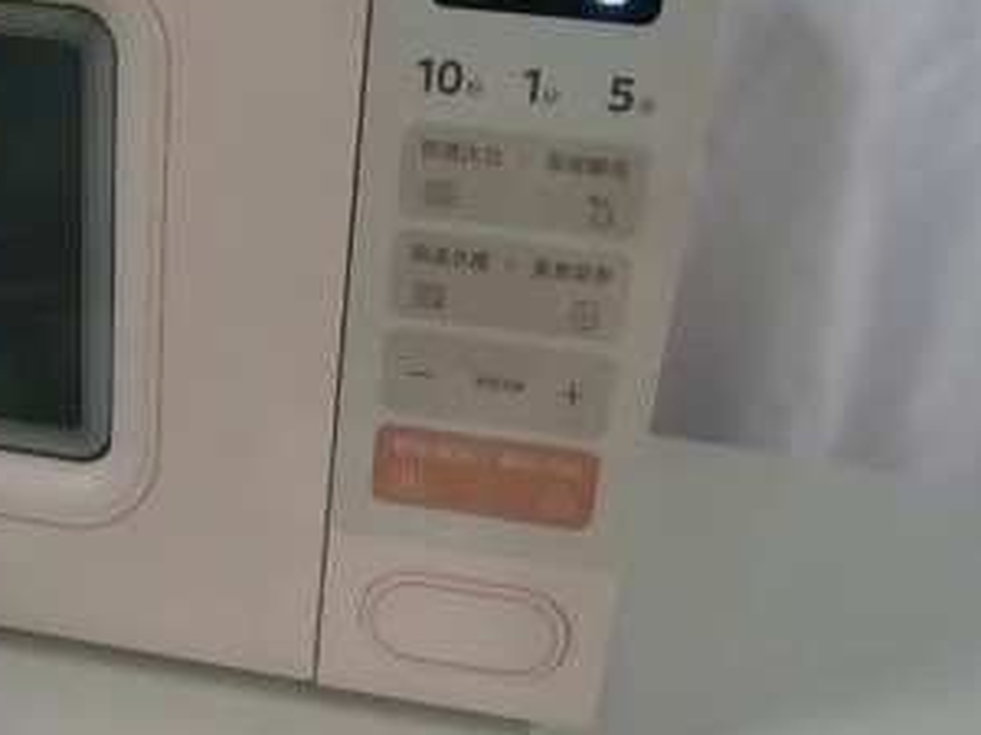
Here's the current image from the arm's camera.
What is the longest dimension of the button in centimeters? Measured along its longest side, the button is about 5.6 cm.
